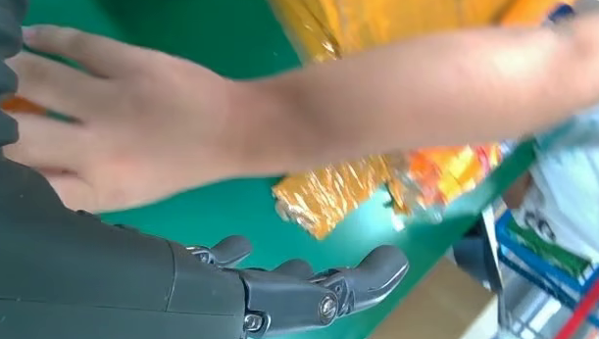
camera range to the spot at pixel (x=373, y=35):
389 millimetres
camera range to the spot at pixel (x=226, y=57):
320 millimetres
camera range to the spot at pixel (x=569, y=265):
2164 millimetres
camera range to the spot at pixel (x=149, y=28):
277 millimetres
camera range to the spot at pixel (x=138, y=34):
274 millimetres
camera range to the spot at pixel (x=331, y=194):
460 millimetres
